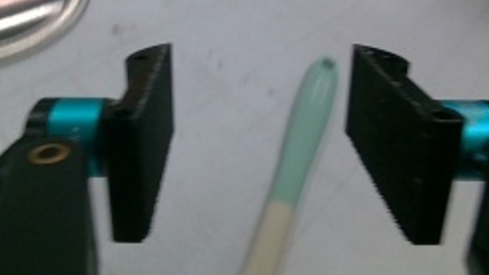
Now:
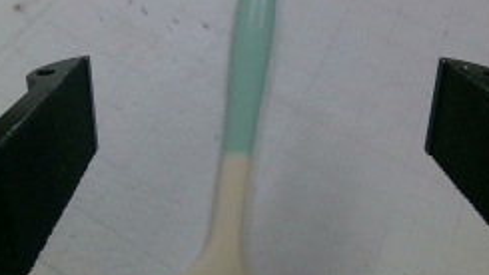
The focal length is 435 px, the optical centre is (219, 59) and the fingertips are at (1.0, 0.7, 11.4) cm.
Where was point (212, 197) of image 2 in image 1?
[251, 236]
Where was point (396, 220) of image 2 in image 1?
out of view
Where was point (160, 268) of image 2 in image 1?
out of view
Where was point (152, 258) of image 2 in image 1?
[186, 274]
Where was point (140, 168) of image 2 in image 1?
[192, 190]
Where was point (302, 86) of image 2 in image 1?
[347, 167]
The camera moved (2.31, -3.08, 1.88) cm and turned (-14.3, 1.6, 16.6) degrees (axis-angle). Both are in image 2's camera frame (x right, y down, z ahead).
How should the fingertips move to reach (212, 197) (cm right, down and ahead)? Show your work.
Same point in image 1: (251, 236)
Lens distortion: small
Without the rotation = (251, 236) rotated by (14.3, -1.6, -16.6) degrees = (268, 107)
Parallax in y = 107 - 197 = -90 px
Pixels from centre = 107 - 59 = 48 px
Depth = (focal length * move down - pixels from centre * move ahead) / parallax = (435 * (-3.08) - 48 * 1.88) / (-90) = (-1339.8 - 90.24) / (-90) = -1430.04 / (-90) = 15.9 cm
Right of the camera = (x - centre x) * depth / focal length = (212 - 219) * 15.9 / 435 = -0.3 cm
Down from the camera = (y - centre y) * depth / focal length = (197 - 59) * 15.9 / 435 = 5.0 cm
From the fingertips = (right, down, depth) - fingertips = (-0.3, 5.0, 15.9) - (1.0, 0.7, 11.4) = (-1.3, 4.3, 4.5) cm
Would the fingertips close on that exact spot? no
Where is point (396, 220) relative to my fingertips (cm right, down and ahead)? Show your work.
Same point in image 1: out of view, so can't triangulate
Depth by eye ≈ 16.2 cm
Right of the camera = (x - centre x) * depth / focal length = (396 - 219) * 16.2 / 435 = 6.6 cm
Down from the camera = (y - centre y) * depth / focal length = (220 - 59) * 16.2 / 435 = 6.0 cm
From the fingertips = (right, down, depth) - fingertips = (6.6, 6.0, 16.2) - (1.0, 0.7, 11.4) = (5.6, 5.3, 4.8) cm
Would the fingertips close on that exact spot? no
